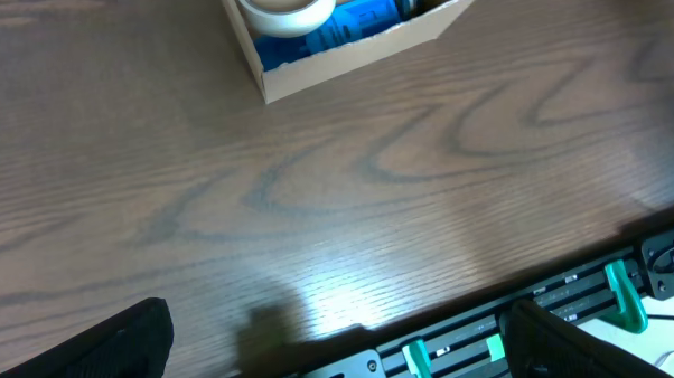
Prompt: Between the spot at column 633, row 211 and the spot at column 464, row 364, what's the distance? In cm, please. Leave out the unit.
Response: 26.3

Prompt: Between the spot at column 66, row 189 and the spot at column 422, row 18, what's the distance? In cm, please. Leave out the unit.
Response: 34.8

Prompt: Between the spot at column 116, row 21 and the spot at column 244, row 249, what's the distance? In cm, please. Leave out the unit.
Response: 24.7

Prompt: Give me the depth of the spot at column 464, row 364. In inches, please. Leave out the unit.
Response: 14.3

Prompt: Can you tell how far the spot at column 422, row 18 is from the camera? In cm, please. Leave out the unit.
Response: 28.9

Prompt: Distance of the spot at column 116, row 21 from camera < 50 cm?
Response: Yes.

